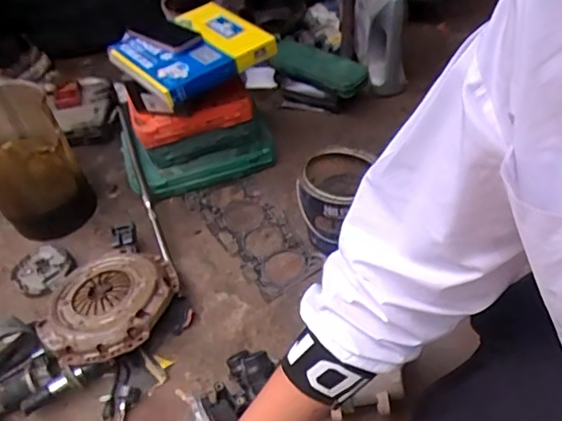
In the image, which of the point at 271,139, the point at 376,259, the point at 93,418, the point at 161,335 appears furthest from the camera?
the point at 271,139

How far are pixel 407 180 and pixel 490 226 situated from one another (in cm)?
6.6

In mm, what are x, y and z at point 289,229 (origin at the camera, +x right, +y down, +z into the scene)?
(20, 39, 1045)

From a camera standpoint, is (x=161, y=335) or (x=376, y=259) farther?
(x=161, y=335)

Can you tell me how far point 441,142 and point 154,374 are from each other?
26.83 inches

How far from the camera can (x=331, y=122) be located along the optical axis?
1224mm

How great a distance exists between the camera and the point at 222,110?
1070 mm

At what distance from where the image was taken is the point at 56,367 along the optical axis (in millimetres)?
865

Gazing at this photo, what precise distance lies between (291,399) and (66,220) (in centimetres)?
74.4

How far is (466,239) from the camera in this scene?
1.081 feet

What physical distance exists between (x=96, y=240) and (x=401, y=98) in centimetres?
76.7

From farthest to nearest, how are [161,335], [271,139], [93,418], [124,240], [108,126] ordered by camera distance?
[108,126], [271,139], [124,240], [161,335], [93,418]

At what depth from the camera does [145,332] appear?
83.9 cm

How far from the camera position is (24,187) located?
0.975 m

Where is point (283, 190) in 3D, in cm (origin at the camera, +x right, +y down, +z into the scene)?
(0.8, -4.1, 111.4)

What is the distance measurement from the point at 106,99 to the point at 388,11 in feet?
2.235

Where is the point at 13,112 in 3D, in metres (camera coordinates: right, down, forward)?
(-0.492, -0.179, 1.068)

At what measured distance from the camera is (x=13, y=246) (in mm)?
1095

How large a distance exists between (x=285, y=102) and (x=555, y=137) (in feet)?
3.558

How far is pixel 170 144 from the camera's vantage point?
1.084 metres

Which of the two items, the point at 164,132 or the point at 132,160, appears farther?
the point at 132,160

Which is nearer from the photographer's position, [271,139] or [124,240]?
[124,240]

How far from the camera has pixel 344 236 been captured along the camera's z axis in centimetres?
40.9
